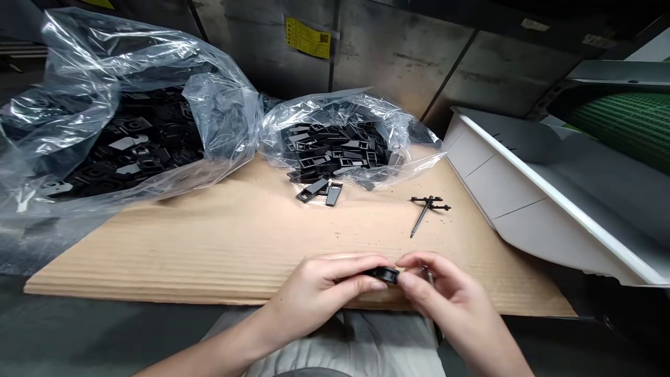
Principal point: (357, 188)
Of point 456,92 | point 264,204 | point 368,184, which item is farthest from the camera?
point 456,92

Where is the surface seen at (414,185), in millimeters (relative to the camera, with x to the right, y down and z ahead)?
(109, -7, 321)

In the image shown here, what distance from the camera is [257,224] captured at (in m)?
0.207

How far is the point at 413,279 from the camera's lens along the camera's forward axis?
131 millimetres

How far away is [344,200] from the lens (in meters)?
0.265

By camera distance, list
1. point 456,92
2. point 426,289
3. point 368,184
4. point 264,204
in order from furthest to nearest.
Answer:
point 456,92 → point 368,184 → point 264,204 → point 426,289

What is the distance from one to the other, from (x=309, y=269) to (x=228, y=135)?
20.7cm

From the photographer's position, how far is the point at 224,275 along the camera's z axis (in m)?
0.166

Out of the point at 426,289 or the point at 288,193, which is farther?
the point at 288,193

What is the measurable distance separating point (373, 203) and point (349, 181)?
0.068 m

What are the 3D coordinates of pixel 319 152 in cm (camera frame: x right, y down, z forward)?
(-6.9, -8.3, 29.8)

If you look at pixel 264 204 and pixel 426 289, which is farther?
pixel 264 204

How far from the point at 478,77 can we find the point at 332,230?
20.93 inches

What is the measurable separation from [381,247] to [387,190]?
0.128 metres

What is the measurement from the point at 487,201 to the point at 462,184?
7.5 cm

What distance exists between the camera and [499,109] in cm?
42.7

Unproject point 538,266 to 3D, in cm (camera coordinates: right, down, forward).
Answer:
(25.8, 14.9, 23.8)

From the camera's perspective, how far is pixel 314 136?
307 millimetres

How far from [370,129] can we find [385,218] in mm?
265

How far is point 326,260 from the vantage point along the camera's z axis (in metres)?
0.140

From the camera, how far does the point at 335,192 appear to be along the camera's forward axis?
26.1 centimetres

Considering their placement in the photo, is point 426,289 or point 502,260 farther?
point 502,260

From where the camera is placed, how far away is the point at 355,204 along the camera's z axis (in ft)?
0.861
